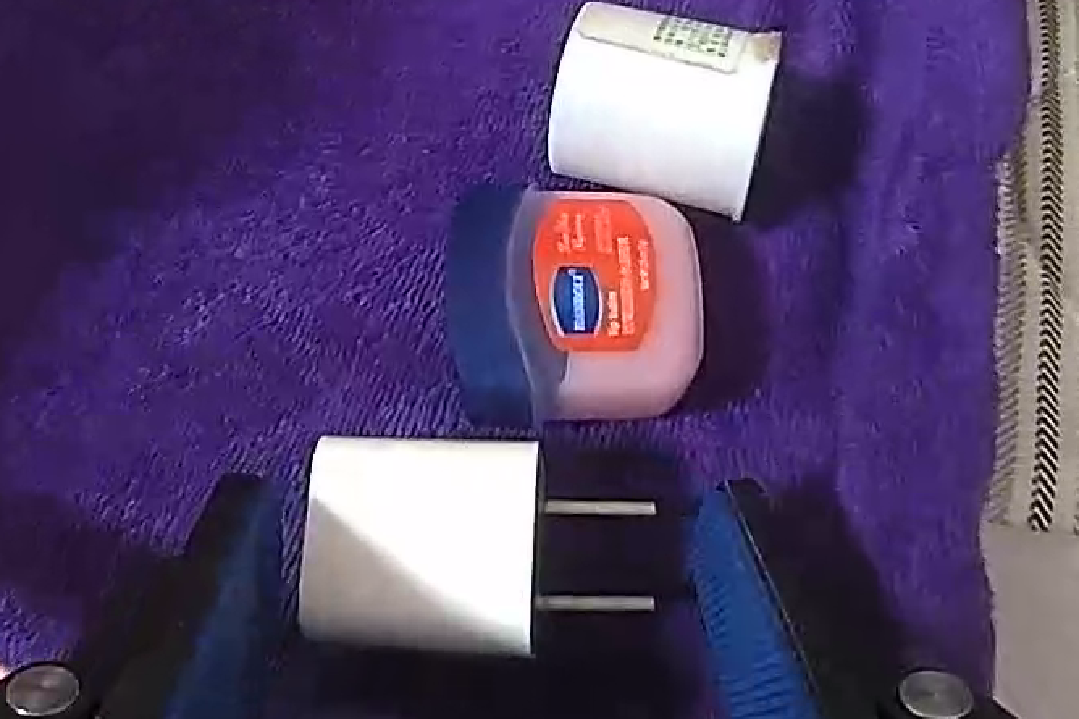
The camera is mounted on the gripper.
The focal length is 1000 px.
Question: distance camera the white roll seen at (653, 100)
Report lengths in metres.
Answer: From the viewpoint of this photo, the white roll seen at (653, 100) is 0.142 m away.

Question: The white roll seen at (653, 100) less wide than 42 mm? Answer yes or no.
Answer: Yes

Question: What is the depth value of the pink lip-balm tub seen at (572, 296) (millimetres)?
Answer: From the lens, the pink lip-balm tub seen at (572, 296) is about 135 mm away.

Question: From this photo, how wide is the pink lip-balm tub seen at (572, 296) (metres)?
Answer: The real width of the pink lip-balm tub seen at (572, 296) is roughly 0.035 m.

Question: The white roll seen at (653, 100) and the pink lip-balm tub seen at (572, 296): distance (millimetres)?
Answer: Measured in 3D, the distance from the white roll seen at (653, 100) to the pink lip-balm tub seen at (572, 296) is 31 mm.

